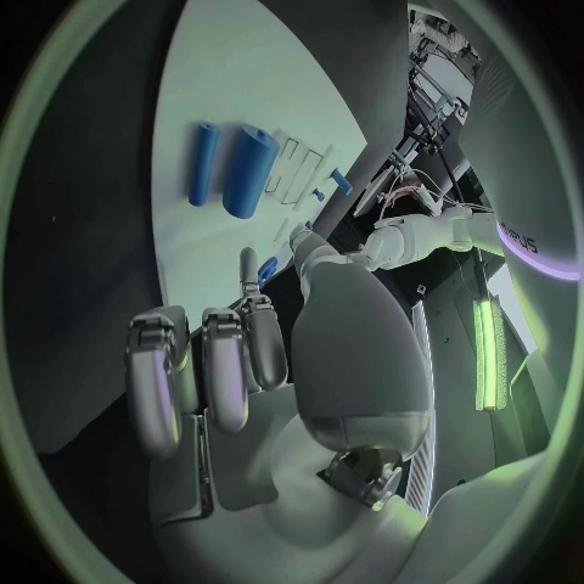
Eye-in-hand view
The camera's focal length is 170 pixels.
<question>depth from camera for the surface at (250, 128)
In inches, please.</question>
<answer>Approx. 3.8 inches.</answer>
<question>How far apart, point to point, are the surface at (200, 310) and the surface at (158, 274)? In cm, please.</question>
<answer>Approx. 14.4 centimeters.</answer>
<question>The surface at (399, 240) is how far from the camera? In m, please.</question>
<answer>Approx. 0.354 meters.</answer>
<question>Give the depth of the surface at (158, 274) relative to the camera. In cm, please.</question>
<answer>Approx. 13.6 centimeters.</answer>
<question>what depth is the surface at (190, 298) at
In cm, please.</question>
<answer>Approx. 21.7 centimeters.</answer>
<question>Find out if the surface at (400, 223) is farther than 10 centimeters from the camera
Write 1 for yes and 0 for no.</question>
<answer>1</answer>
